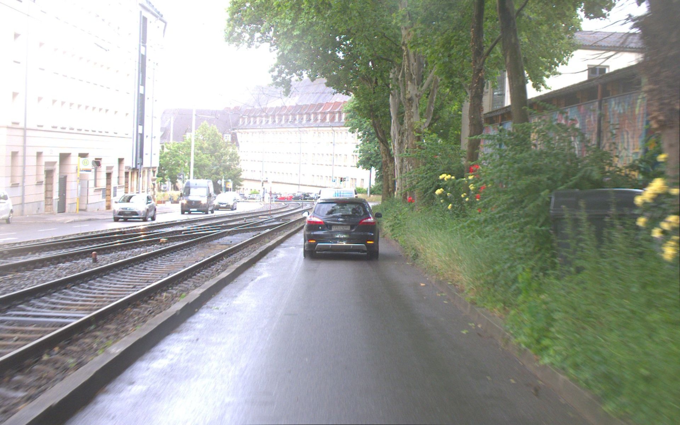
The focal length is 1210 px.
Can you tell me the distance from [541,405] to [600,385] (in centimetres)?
126

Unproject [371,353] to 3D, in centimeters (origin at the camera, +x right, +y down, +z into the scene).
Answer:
(35, 151, 1272)

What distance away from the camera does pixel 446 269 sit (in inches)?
874

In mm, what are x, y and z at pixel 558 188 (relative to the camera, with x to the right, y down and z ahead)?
(2768, -249, 15193)

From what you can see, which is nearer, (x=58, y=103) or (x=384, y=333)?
(x=384, y=333)

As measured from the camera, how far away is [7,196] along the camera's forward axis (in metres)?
51.9

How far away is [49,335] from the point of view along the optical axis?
14.4 m

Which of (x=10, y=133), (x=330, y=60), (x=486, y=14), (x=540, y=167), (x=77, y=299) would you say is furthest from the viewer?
(x=330, y=60)

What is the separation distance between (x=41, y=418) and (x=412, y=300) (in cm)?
1029

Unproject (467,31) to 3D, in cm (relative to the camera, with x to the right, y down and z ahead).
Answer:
(351, -476, 3288)

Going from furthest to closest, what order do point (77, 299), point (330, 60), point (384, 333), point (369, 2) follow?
point (330, 60) → point (369, 2) → point (77, 299) → point (384, 333)

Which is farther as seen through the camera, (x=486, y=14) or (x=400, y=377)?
(x=486, y=14)

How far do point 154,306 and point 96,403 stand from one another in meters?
8.36

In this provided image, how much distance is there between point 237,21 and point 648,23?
218 ft

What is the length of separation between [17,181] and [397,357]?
49192 millimetres

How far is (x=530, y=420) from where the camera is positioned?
366 inches

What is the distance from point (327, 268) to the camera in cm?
2501

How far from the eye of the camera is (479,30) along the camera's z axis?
32.7 meters

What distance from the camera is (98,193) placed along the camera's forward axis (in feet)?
254

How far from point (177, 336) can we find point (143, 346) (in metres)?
0.64

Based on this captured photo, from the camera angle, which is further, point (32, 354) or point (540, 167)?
point (540, 167)

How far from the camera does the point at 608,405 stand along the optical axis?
26.3ft

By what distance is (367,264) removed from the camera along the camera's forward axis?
88.2ft
